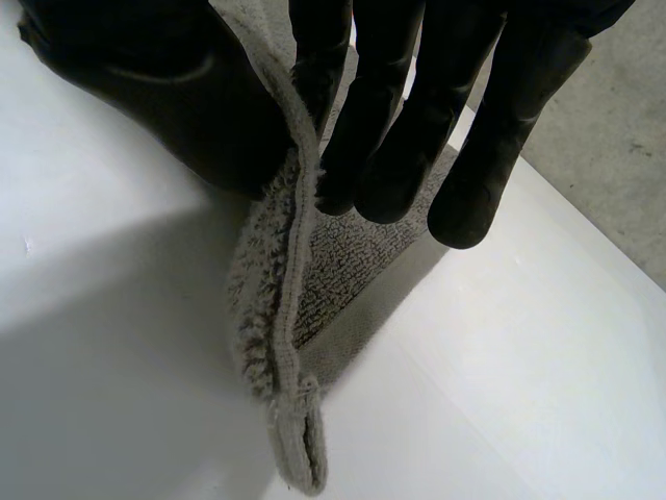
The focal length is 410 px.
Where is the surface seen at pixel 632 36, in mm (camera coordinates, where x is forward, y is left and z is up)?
(515, -384, 266)

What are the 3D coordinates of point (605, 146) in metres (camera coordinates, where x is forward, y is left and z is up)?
(0.566, -0.384, 0.140)

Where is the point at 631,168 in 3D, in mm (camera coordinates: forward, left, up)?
(558, -415, 108)

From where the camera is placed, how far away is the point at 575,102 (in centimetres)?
56.7

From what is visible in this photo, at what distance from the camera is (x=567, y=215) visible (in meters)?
0.554

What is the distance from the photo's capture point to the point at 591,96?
0.555 metres

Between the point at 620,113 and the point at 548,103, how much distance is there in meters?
0.089

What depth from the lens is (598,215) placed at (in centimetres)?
59.5

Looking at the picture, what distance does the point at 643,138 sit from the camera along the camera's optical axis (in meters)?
0.541

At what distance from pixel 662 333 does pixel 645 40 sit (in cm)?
36.1

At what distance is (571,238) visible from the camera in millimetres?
492

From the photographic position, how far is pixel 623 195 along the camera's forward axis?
22.53 inches

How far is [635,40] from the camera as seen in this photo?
1.689 feet

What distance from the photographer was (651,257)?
1.900 ft
